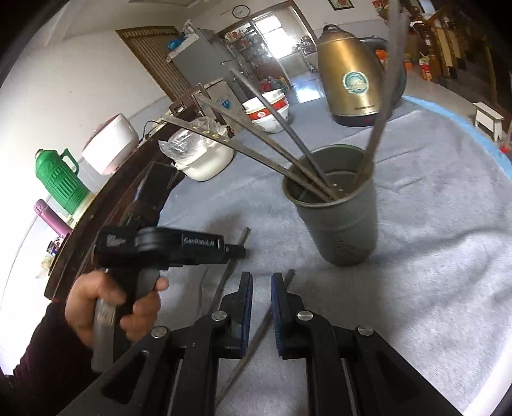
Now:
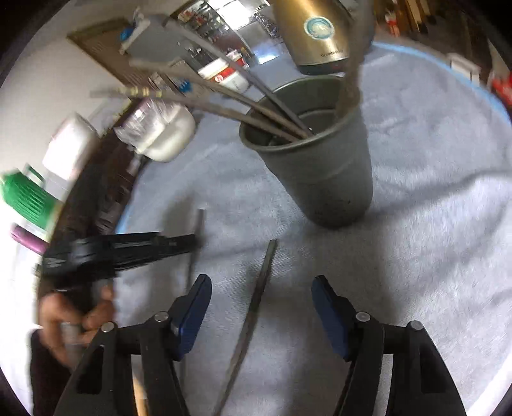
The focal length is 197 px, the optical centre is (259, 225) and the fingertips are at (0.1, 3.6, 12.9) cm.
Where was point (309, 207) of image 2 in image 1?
[325, 248]
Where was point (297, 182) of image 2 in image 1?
[319, 229]
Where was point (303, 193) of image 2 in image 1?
[321, 237]
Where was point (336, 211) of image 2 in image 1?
[344, 254]
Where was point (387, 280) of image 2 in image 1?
[378, 313]
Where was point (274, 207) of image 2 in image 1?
[296, 243]
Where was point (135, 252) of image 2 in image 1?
[191, 252]
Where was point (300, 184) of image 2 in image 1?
[321, 231]
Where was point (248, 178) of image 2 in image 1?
[277, 215]
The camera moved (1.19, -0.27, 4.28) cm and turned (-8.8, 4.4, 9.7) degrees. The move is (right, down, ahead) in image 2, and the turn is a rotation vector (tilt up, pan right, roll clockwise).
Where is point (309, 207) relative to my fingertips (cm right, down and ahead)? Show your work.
Same point in image 1: (325, 248)
Lens distortion: small
Corrected for the turn = (325, 248) rotated by (8.8, -4.4, -9.7) degrees = (309, 208)
Shift in y = 208 - 207 = 1 px, too small to triangulate
Depth by eye ≈ 14.7 cm
Right of the camera ≈ 3.9 cm
Down from the camera ≈ -1.4 cm
From the fingertips = (right, down, depth) - fingertips = (3.9, -1.4, 14.7) - (0.1, 3.6, 12.9) = (3.8, -5.0, 1.8) cm
Is that point where the fingertips would close? no
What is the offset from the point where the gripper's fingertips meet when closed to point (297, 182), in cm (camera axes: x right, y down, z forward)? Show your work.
Same point in image 1: (319, 229)
Lens distortion: small
Corrected for the turn = (319, 229) rotated by (8.8, -4.4, -9.7) degrees = (301, 190)
Shift in y = 190 - 182 = 8 px, too small to triangulate
Depth by eye ≈ 11.8 cm
Right of the camera ≈ 2.4 cm
Down from the camera ≈ -2.7 cm
From the fingertips = (right, down, depth) - fingertips = (2.4, -2.7, 11.8) - (0.1, 3.6, 12.9) = (2.3, -6.3, -1.1) cm
Is that point where the fingertips would close? no
